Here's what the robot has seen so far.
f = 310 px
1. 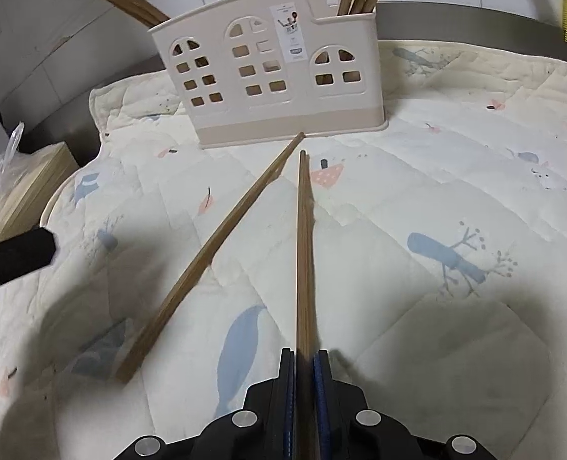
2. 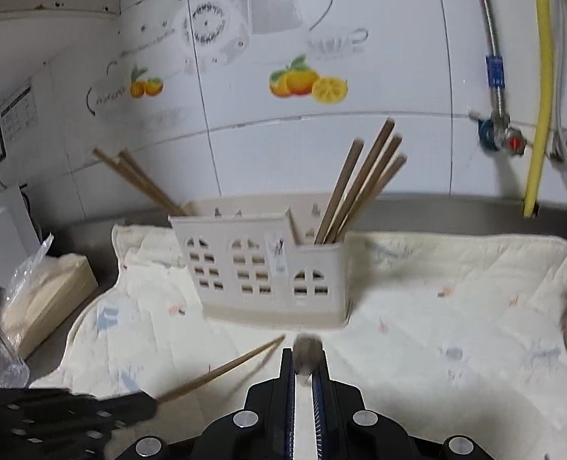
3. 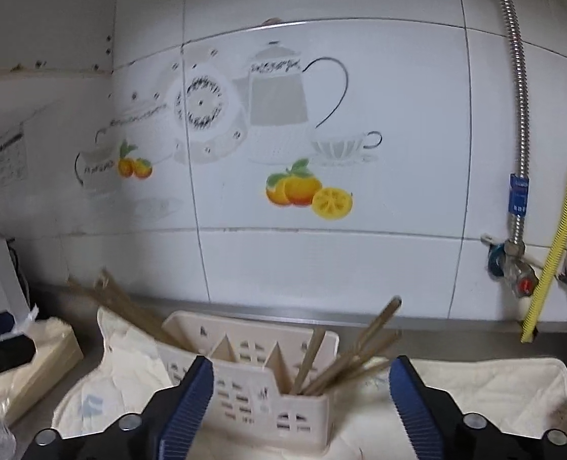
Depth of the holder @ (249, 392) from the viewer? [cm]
About 27.1 cm.
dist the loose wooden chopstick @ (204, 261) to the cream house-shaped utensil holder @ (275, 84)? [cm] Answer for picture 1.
About 16.1 cm.
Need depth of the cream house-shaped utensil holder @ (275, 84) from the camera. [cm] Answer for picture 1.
About 24.7 cm.
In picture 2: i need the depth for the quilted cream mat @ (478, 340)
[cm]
About 27.7 cm.
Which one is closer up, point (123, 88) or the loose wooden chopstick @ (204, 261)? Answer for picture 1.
The loose wooden chopstick @ (204, 261).
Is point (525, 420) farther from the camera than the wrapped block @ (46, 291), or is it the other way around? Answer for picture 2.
The wrapped block @ (46, 291).
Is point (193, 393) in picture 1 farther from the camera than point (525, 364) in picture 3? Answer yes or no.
No.
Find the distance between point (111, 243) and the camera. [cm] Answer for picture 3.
About 45.5 cm.
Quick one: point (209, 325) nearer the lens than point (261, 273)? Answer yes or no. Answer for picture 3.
Yes.
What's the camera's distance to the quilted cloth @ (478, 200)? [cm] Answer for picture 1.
About 16.9 cm.
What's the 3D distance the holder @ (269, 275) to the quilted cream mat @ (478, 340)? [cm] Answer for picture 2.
About 24.4 cm.
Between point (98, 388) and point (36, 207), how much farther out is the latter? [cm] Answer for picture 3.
About 11.2 cm.
